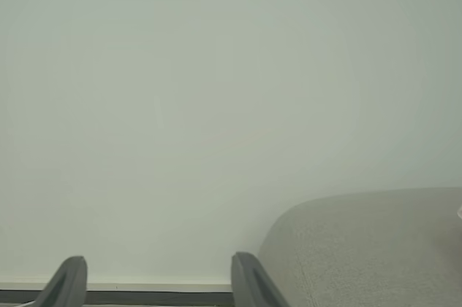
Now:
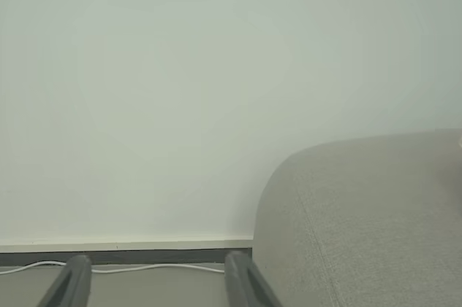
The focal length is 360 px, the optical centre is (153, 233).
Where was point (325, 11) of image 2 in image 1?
[324, 69]
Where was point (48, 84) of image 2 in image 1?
[54, 130]
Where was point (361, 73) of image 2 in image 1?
[360, 127]
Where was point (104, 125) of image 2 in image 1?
[107, 169]
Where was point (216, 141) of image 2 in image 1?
[217, 188]
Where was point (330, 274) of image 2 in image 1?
out of view
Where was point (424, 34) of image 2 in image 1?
[422, 92]
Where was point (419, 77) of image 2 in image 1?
[419, 133]
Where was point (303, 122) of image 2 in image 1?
[304, 173]
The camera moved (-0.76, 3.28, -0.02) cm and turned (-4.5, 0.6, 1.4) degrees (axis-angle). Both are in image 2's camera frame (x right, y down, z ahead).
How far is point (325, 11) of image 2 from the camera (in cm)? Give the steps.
Same point in image 1: (324, 69)
Lens distortion: too large to triangulate
Depth: about 54.5 cm
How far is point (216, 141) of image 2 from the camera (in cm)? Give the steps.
Same point in image 1: (217, 188)
Lens distortion: small
Without the rotation = (217, 188) rotated by (4.5, -0.6, -1.4) degrees = (212, 158)
Disparity in y = 158 - 141 = 17 px
Pixels from centre = 158 - 233 = -75 px
Depth = (focal length * move down - pixels from centre * move ahead) / disparity = (360 * 3.28 - (-75) * (-0.02)) / 17 = (1180.8 - 1.5) / 17 = 1179.3 / 17 = 69.4 cm
